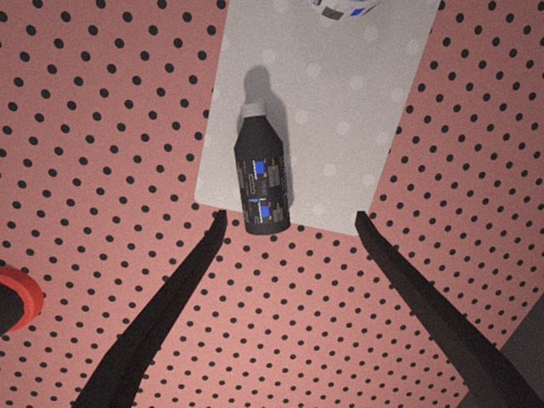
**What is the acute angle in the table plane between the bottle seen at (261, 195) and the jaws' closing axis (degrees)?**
83

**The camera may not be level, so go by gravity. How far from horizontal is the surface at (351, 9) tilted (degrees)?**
89

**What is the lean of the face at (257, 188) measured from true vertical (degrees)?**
74

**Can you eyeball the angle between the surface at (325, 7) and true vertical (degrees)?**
2

